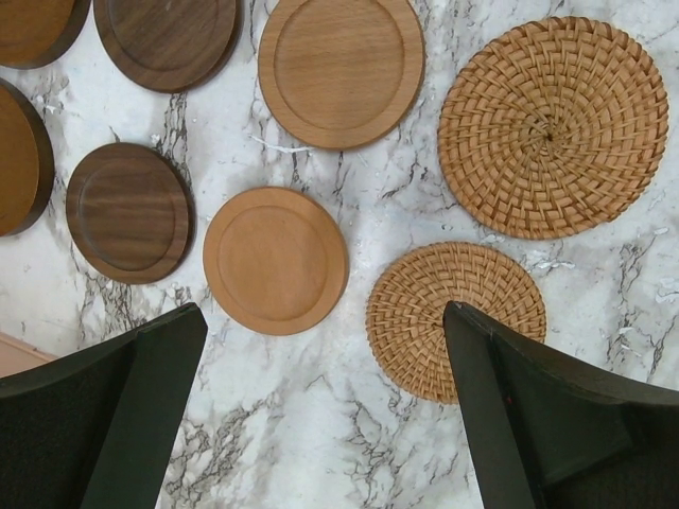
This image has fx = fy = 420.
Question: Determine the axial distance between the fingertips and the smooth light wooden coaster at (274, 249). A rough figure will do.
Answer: 3 in

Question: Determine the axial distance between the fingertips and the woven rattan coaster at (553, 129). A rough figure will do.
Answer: 4 in

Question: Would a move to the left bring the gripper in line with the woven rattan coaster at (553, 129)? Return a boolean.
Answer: False

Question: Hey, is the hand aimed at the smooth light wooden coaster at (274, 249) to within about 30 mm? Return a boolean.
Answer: False

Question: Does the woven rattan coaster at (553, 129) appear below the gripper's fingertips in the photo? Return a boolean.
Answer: False

